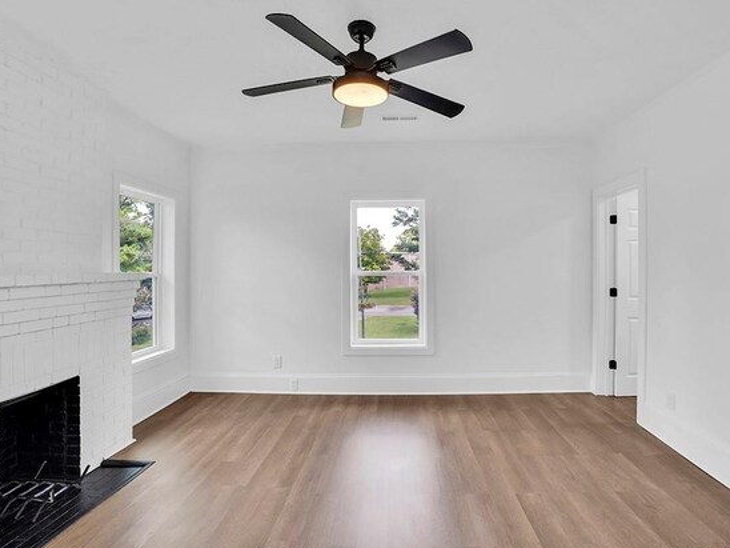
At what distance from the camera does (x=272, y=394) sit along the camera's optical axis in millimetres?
4584

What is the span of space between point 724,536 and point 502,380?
2.42 metres

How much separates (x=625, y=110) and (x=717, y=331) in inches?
77.2

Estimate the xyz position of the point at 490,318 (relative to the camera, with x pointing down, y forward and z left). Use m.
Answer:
(0.47, 4.45, -1.34)

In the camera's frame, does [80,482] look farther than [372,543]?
Yes

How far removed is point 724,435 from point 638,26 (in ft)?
8.31

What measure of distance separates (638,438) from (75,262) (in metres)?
4.39

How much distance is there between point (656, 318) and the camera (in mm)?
3265

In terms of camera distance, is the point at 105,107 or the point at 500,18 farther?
the point at 105,107

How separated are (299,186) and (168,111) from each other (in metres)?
1.40

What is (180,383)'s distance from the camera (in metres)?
4.54

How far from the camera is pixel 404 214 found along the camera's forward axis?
4623 mm

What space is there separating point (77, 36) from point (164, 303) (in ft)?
8.36

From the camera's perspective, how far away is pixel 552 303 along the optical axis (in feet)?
14.5

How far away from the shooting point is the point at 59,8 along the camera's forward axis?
228cm

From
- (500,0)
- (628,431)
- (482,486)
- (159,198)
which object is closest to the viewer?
(500,0)

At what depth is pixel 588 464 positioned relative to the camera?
2828mm

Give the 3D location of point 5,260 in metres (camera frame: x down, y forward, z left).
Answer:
(-0.08, 2.55, 2.04)

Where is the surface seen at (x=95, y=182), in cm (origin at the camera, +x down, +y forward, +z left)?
(-68, 329, 200)

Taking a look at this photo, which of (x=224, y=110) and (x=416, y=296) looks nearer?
(x=224, y=110)

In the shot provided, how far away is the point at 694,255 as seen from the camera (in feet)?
9.32

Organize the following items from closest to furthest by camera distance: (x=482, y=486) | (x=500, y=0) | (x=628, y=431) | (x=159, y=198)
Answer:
(x=500, y=0) < (x=482, y=486) < (x=628, y=431) < (x=159, y=198)

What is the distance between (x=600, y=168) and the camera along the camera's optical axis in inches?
166
